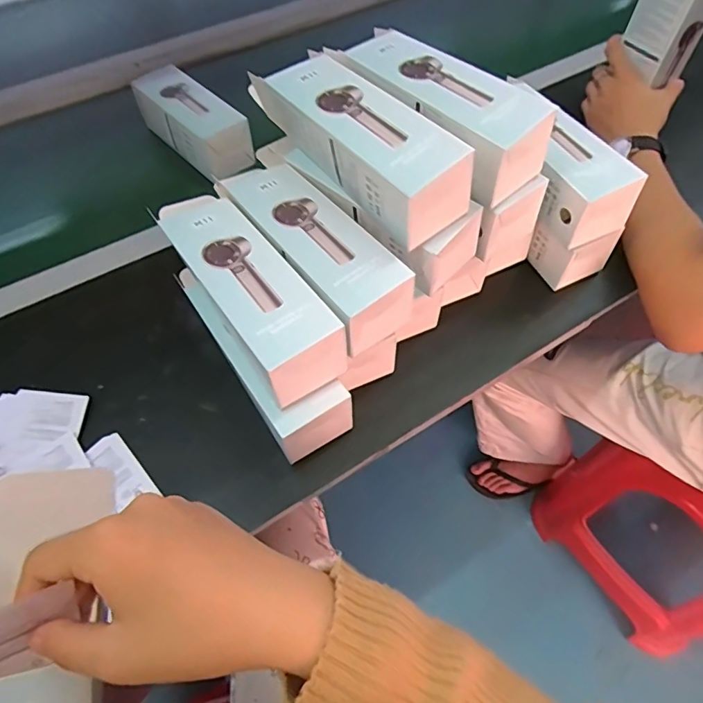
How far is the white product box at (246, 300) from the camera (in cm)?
38.3
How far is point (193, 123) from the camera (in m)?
0.584
